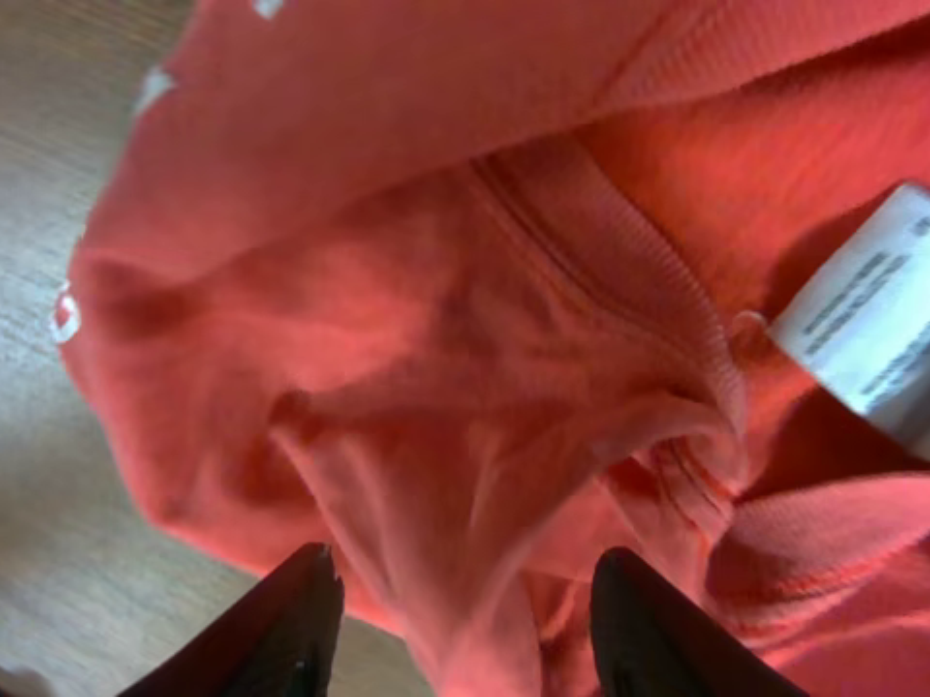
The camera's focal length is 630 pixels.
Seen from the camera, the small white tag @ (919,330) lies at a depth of 107mm.
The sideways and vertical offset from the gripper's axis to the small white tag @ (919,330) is 78mm to the right and 29mm up.
